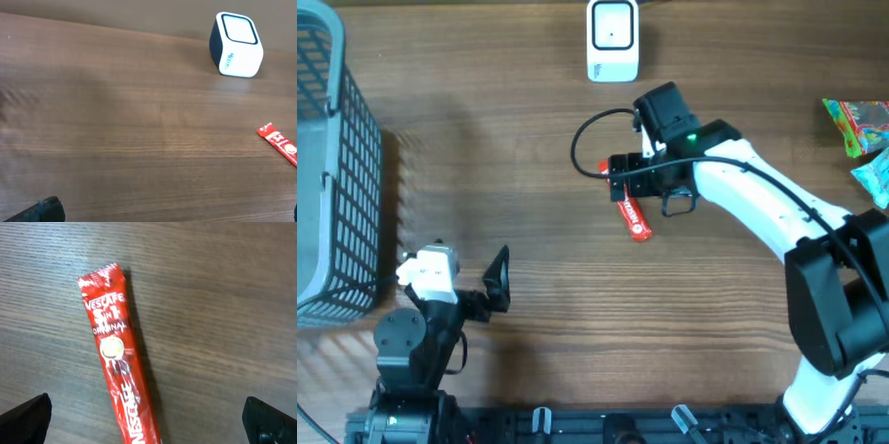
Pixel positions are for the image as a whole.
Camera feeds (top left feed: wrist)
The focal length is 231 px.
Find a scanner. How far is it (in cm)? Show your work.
Position in the image: (237, 54)
Edge pixels: (210, 41), (263, 48)
Apparent span = sqrt((263 - 210)**2 + (48 - 41)**2) = 53 px
Actual span ~ 11.0 cm
Depth = focal length * actual span / apparent span = 231 * 11.0 / 53 = 47.9 cm
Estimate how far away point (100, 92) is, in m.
0.347
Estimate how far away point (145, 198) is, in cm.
23.5
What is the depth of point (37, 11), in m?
0.487
